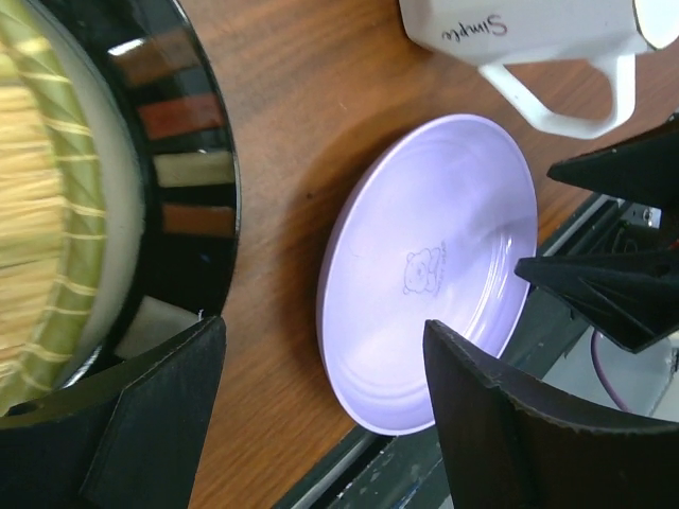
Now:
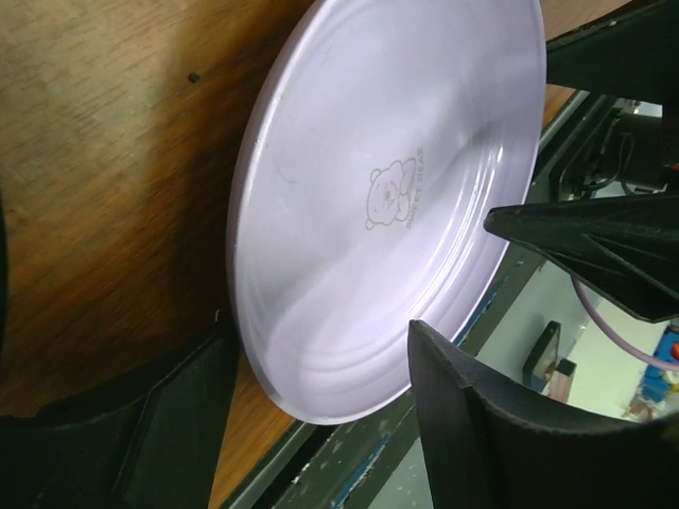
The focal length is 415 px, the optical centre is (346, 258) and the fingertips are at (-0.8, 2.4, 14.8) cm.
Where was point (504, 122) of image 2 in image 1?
[510, 226]
